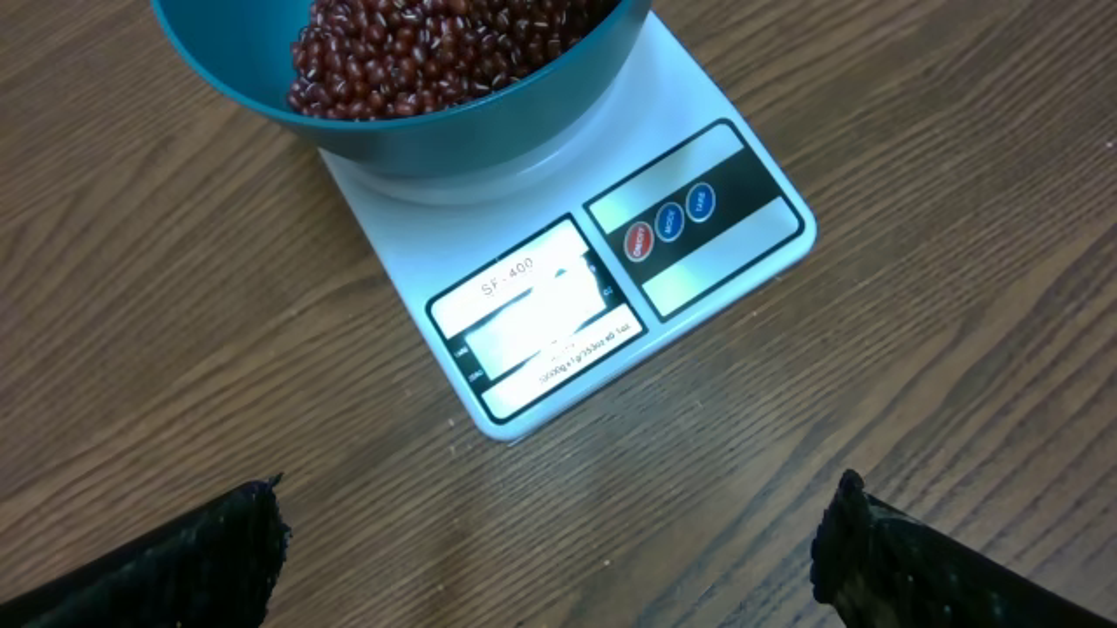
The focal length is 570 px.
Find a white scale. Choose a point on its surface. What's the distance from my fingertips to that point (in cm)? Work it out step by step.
Where the fingertips would meet: pixel (555, 516), depth ≈ 9.5 cm
White scale: pixel (564, 255), depth ≈ 21.8 cm
Forward = object depth − fingertip depth = 21.8 − 9.5 = 12.3 cm
Right of the fingertips ≈ 0.2 cm
Down from the fingertips ≈ -5.7 cm
Straight-line distance = √(forward² + right² + down²) = √(12.3² + 0.2² + (-5.7)²) = 13.6 cm
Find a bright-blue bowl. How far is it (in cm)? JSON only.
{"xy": [231, 35], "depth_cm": 19.0}
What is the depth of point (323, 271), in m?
0.249
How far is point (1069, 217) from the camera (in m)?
0.219
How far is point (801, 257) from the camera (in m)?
0.214
